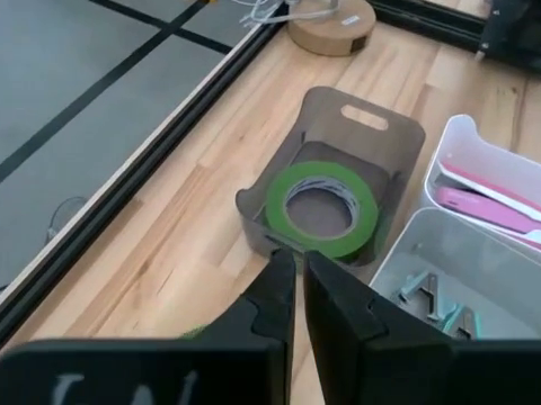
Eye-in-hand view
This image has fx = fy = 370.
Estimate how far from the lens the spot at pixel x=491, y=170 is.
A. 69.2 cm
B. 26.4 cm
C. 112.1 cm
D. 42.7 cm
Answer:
D.
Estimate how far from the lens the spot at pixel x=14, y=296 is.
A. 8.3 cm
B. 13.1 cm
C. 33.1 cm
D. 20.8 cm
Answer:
C.
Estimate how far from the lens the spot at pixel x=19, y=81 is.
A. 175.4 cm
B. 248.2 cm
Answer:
A.
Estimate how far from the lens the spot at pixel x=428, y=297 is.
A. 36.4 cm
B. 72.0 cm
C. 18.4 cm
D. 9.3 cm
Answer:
A.
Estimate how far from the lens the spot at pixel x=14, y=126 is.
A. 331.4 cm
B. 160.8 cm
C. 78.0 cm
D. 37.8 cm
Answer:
B.
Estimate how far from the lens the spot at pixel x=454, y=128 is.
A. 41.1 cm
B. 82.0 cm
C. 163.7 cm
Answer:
A.
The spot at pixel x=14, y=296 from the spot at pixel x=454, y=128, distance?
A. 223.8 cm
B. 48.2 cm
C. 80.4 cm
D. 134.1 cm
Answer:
B.
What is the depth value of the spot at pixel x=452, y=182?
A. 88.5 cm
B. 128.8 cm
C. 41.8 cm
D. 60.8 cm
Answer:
C.
